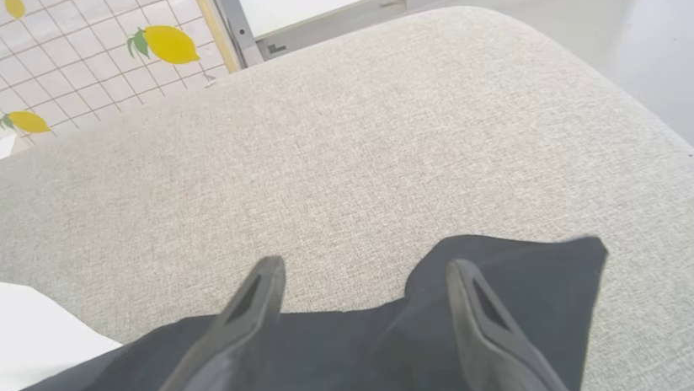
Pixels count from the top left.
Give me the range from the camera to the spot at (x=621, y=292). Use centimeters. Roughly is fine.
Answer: 22 cm, roughly.
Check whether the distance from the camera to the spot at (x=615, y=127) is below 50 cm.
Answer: Yes
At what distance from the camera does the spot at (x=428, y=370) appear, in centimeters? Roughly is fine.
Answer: Maybe 19 cm.
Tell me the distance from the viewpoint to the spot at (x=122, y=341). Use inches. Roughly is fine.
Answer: It's roughly 9 in from the lens.
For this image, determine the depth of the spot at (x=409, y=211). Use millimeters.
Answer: It's 266 mm away.
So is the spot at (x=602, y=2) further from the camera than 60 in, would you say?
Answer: No
